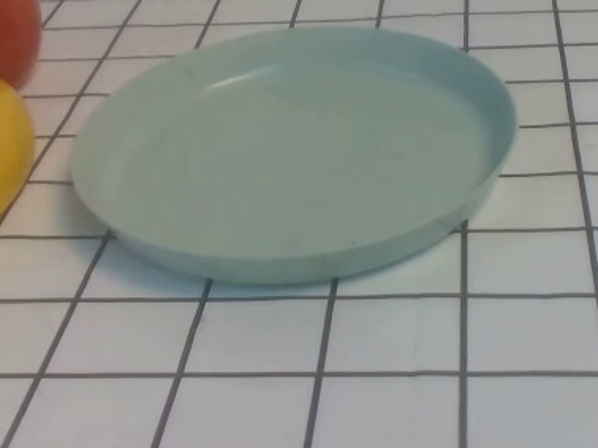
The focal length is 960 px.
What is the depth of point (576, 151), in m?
0.42
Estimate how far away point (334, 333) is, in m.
0.34
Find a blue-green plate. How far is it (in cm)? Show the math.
Location: (296, 155)
Edge pixels: (78, 192), (515, 119)
Apparent size = √((515 − 78)² + (192 − 119)²) = 443 px
Actual size ≈ 18.2 cm
Distance = focal length × actual size / apparent size = 960 × 18.2 / 443 = 39.4 cm
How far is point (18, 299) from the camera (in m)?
0.36
